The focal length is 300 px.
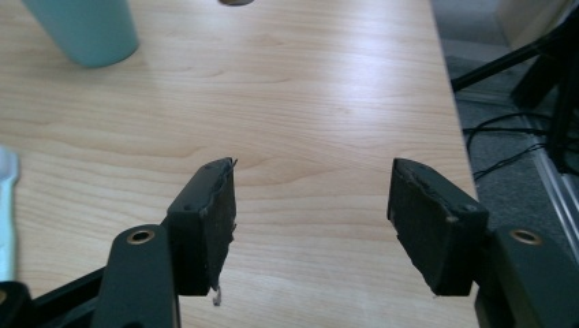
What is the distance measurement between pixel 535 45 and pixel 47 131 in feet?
4.623

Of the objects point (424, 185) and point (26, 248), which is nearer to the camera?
point (424, 185)

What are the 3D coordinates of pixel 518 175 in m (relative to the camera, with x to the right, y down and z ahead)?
(0.764, 0.040, 0.981)

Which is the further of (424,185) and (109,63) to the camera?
(109,63)

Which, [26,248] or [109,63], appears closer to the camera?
[26,248]

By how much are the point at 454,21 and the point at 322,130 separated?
1915mm

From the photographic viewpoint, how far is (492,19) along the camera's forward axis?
171.2 centimetres

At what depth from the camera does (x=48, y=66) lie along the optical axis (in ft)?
0.962

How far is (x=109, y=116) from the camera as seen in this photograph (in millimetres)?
246

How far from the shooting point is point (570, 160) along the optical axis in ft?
3.259

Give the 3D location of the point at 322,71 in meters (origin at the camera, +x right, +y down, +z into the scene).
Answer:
(0.033, -0.089, 0.287)

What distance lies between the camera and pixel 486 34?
1.604 meters

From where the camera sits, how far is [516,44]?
1.451 meters

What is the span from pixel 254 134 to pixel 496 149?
1.131 meters

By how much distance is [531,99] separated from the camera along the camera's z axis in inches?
45.27

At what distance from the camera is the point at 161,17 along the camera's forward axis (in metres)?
0.356

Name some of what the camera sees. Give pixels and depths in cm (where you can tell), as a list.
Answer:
- toothbrush (7, 205)
- mug (88, 30): 26.3 cm

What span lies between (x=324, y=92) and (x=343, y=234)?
0.137 meters
